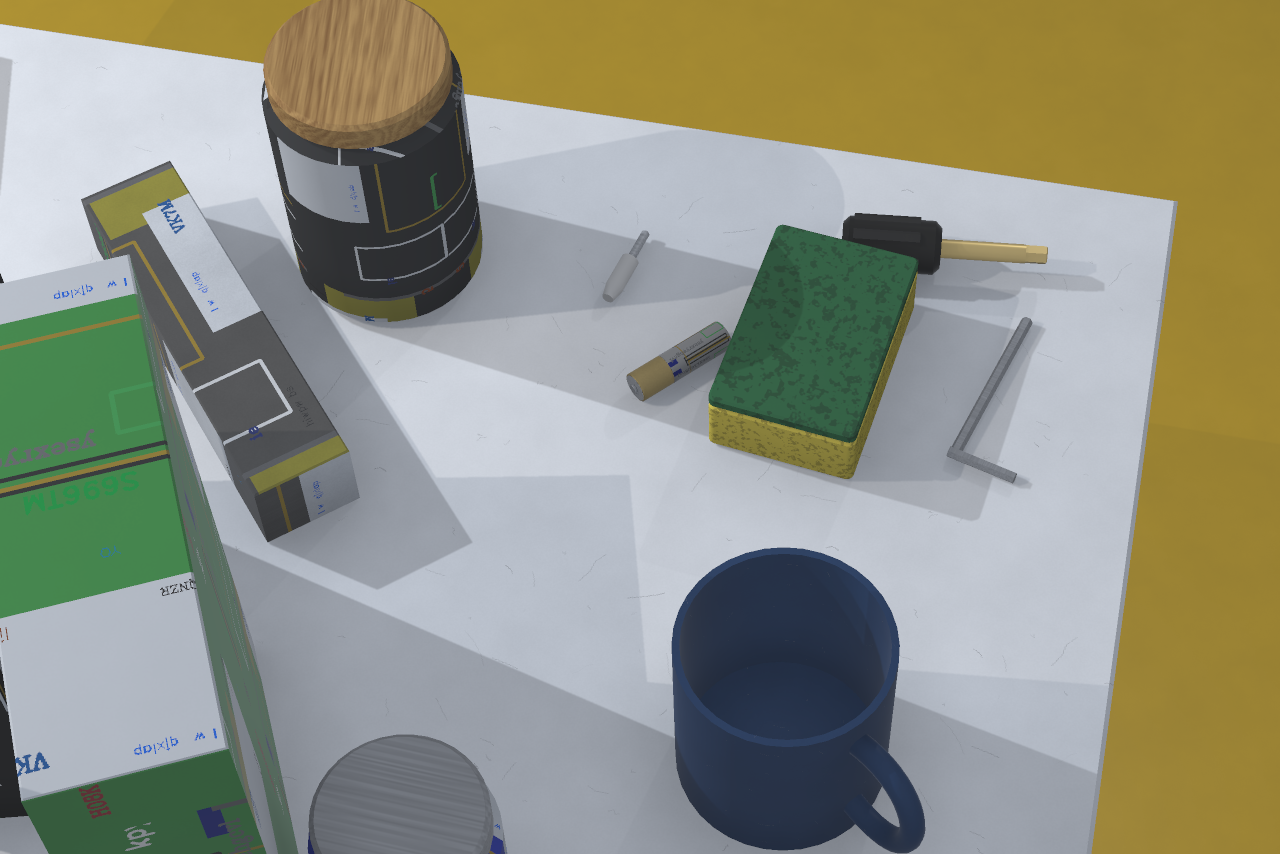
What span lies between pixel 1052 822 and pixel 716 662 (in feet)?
0.49

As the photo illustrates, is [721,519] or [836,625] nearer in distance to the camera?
[836,625]

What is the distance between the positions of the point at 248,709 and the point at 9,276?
0.37 metres

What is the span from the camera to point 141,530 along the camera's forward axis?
2.556 ft

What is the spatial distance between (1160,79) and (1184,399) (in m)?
0.34

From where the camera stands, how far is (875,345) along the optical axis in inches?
43.32

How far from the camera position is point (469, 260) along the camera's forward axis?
3.788 feet

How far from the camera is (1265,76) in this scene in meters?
2.17

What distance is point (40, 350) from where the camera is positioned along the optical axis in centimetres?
82.0

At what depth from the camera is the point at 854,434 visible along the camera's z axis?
3.526 ft

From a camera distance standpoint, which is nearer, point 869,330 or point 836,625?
point 836,625

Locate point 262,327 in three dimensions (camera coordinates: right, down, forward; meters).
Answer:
(-0.168, -0.044, 1.112)

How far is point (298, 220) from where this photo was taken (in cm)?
111.6

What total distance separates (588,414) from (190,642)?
39.5 cm

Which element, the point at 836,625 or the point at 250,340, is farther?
the point at 250,340

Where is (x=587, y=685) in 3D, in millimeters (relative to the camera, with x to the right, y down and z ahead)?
(-22, 109, 1049)

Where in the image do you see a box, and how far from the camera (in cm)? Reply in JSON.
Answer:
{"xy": [225, 354], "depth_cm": 110.4}

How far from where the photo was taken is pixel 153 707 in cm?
74.4

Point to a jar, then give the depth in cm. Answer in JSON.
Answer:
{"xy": [373, 157], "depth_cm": 106.0}
